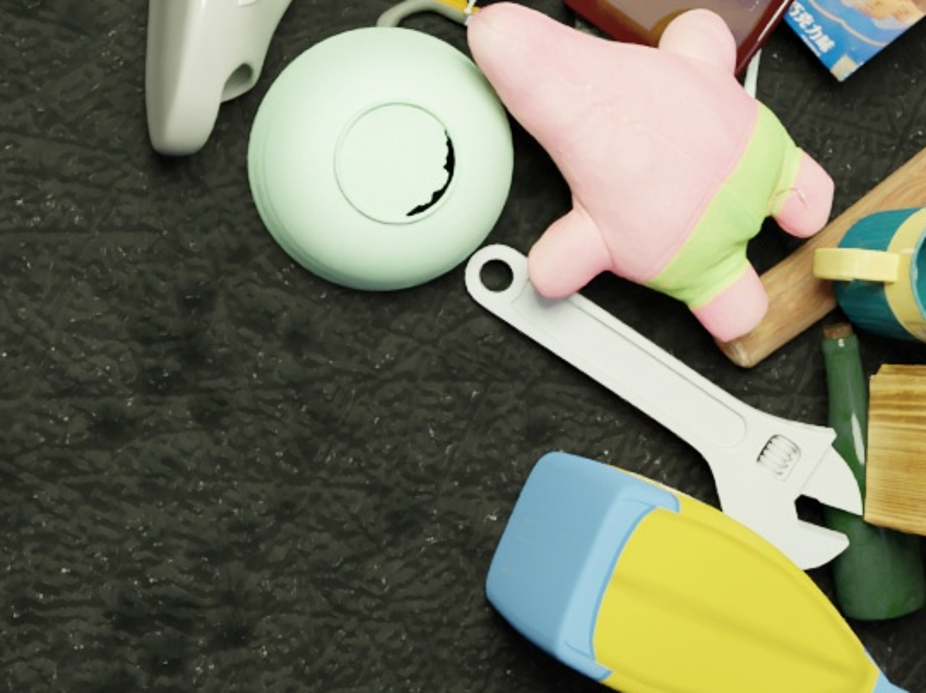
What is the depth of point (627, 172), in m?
0.831
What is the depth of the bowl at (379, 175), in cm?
86.5
